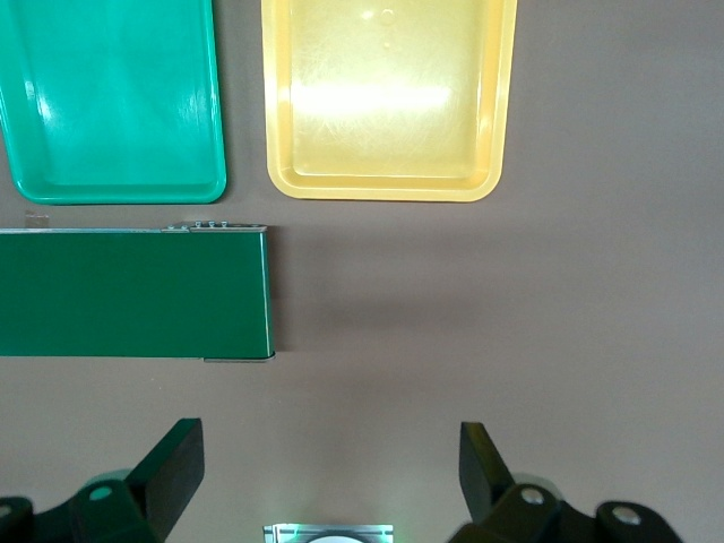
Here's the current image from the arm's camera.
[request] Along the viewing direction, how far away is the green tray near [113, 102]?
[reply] 506 mm
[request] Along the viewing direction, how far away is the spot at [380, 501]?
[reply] 646 mm
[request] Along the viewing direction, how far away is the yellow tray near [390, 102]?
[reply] 499 mm
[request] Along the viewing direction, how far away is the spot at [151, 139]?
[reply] 516 mm
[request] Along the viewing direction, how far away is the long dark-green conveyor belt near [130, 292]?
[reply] 497 mm
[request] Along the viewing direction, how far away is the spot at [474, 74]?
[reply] 488 mm
